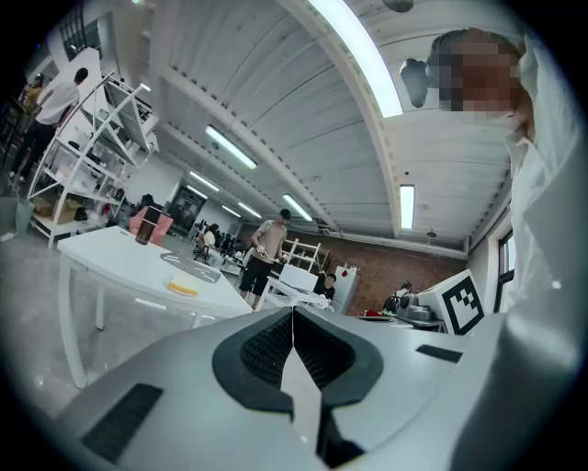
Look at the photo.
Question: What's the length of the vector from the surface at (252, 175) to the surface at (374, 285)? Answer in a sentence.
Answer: That's roughly 4.56 meters.

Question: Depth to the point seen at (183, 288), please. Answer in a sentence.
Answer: I'd estimate 0.42 meters.

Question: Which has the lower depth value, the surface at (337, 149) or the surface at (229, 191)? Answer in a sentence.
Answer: That would be the surface at (337, 149).

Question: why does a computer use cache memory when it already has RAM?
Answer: Cache is faster than RAM, so keeping frequently used data there means the processor waits less.

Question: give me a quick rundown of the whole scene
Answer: It's a busy indoor workspace with a white ribbed ceiling, long strip lights and a brick wall at the back. Several people are around, some standing and some further back near desks and equipment. The gripper is in the foreground, with a white table to the left and a black-and-white square marker on the right.

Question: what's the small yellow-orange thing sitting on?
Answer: The white table

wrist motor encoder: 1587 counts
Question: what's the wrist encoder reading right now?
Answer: 1587 counts

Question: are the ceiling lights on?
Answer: Yes, they're lit

